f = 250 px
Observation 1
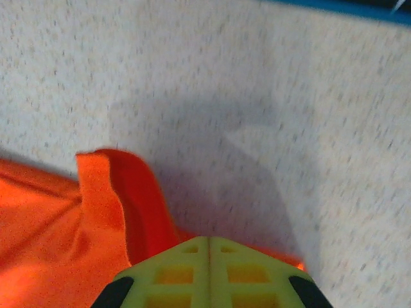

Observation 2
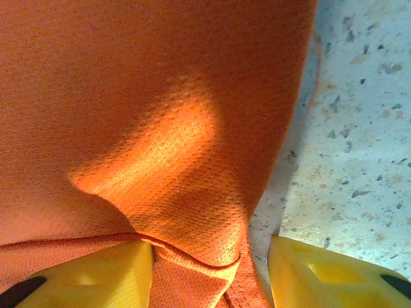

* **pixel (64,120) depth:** 7 cm
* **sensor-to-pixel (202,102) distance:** 6 cm
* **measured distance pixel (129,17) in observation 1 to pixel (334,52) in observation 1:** 19 cm
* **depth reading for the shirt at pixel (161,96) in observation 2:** 6 cm
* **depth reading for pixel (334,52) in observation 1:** 22 cm
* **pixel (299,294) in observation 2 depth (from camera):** 6 cm
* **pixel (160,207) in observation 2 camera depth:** 8 cm
